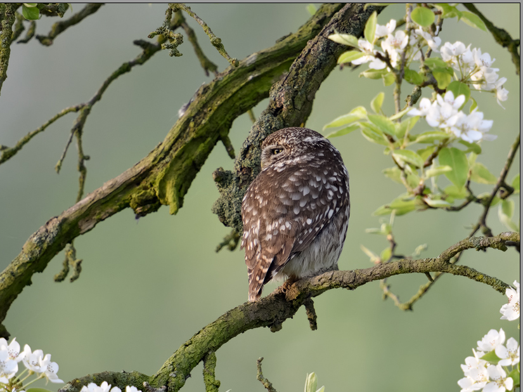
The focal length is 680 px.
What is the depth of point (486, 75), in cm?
67.9
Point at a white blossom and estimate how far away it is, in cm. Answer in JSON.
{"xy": [473, 127], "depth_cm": 61.2}
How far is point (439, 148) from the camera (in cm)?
62.2
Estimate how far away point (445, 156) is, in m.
0.616
